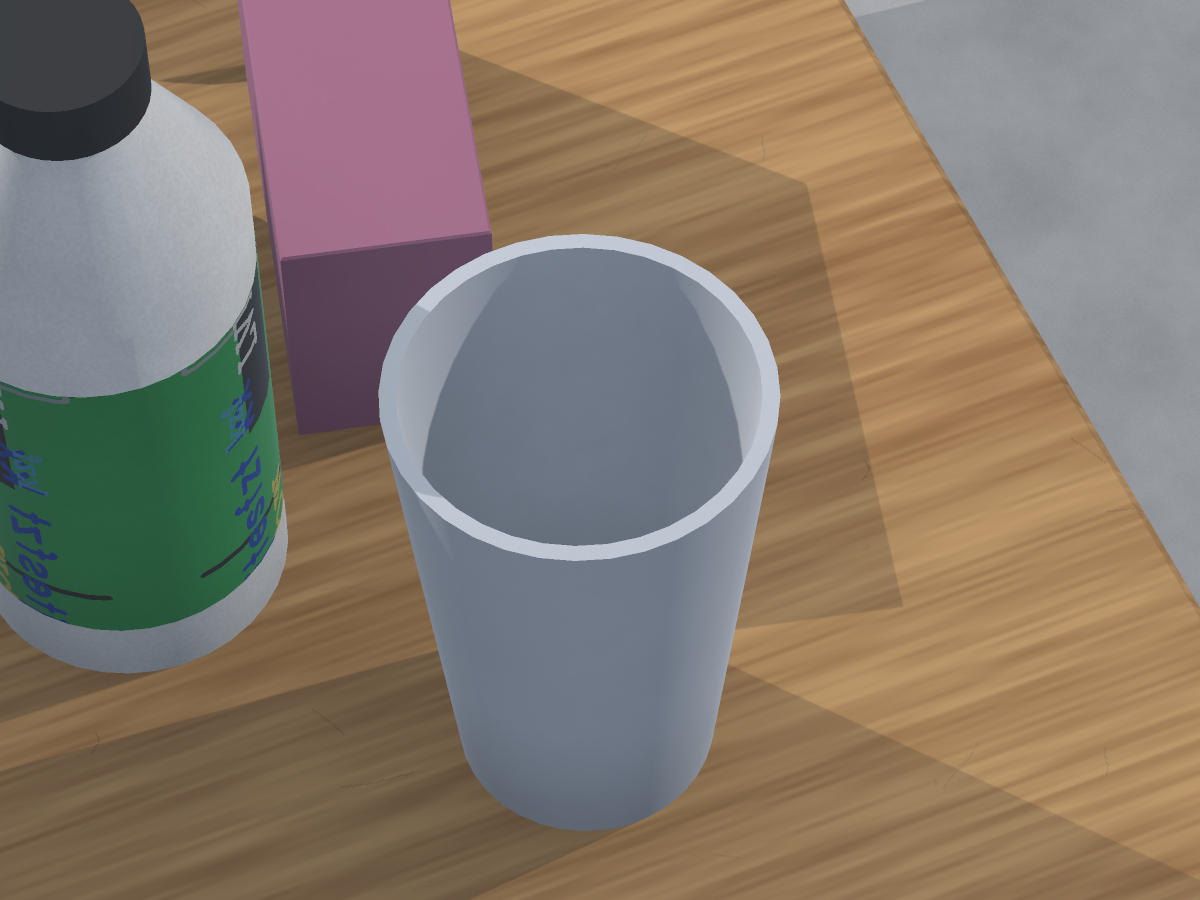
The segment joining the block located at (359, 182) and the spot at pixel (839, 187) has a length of 5 in.
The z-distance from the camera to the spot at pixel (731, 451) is 33 in.
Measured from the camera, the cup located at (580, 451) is 35 in away.
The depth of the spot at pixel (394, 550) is 37 in.
